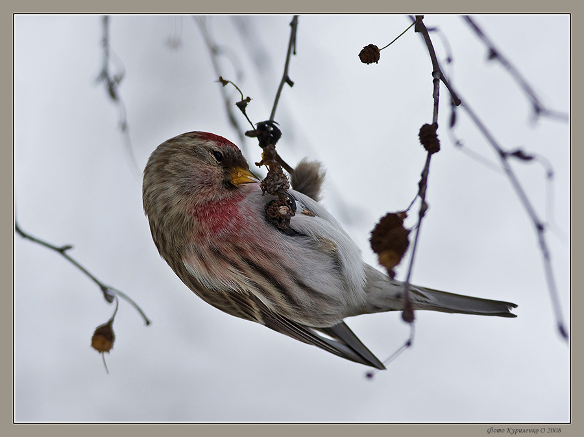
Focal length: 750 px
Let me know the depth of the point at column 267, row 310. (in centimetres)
23.5
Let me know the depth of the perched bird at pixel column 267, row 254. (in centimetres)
22.9
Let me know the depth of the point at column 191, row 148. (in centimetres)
23.2
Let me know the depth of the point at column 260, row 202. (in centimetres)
22.9
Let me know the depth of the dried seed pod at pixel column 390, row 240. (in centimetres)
17.9
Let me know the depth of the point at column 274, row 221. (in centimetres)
22.4
